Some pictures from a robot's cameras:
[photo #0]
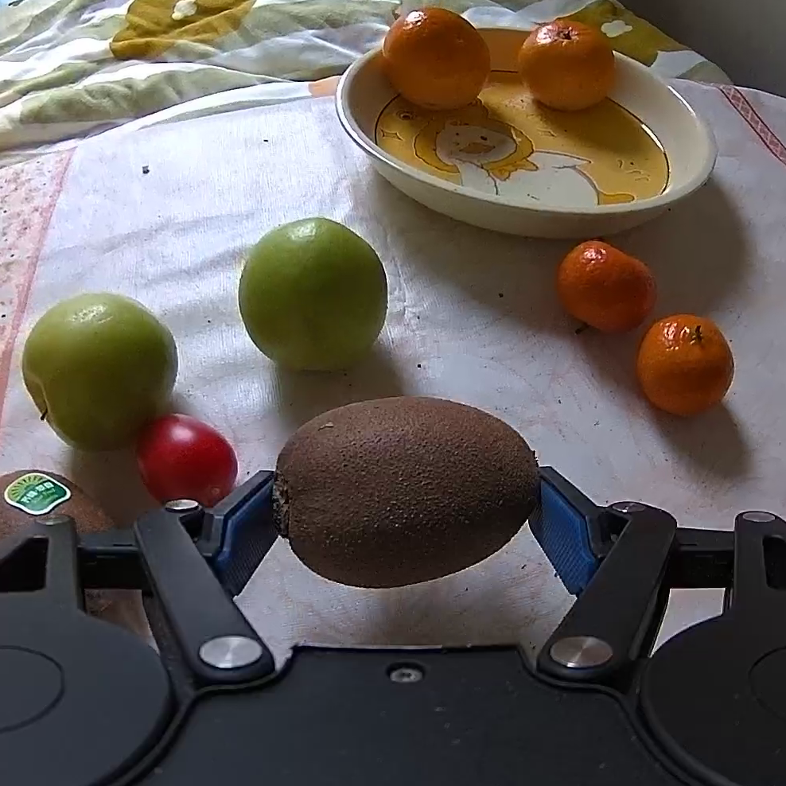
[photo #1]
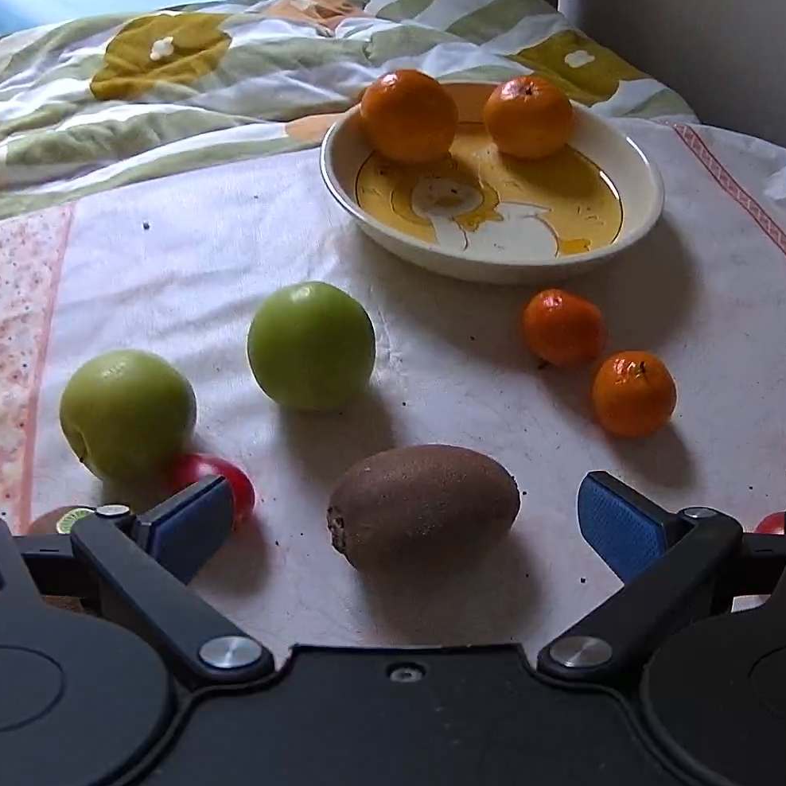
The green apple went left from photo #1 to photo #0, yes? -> yes
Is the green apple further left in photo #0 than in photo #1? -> yes
